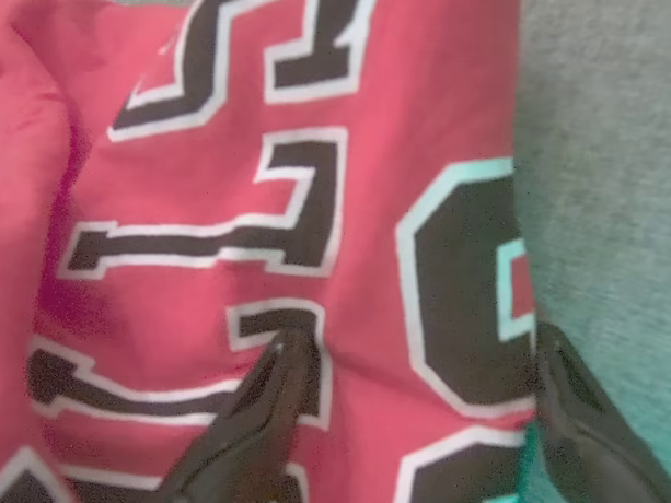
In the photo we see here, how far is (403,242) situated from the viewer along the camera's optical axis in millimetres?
85

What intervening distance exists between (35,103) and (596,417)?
0.153 metres

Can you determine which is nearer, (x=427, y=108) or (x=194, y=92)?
(x=427, y=108)

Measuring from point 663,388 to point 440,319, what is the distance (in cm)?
3.9

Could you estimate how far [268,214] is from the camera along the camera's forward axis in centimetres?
10.2

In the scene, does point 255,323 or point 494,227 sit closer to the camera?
point 494,227

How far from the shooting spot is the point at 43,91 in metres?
0.156

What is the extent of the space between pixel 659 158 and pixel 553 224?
0.071 feet

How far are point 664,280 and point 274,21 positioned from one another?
0.077 meters

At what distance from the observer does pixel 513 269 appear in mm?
84

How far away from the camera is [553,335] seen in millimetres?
91

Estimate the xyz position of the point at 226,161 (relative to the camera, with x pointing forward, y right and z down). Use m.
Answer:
(0.107, -0.020, -0.017)

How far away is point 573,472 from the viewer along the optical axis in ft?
0.242

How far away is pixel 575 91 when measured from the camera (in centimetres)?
10.3

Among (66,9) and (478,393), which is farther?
(66,9)

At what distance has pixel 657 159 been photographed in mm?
90

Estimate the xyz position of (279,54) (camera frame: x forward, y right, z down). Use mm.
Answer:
(91, -9, -31)
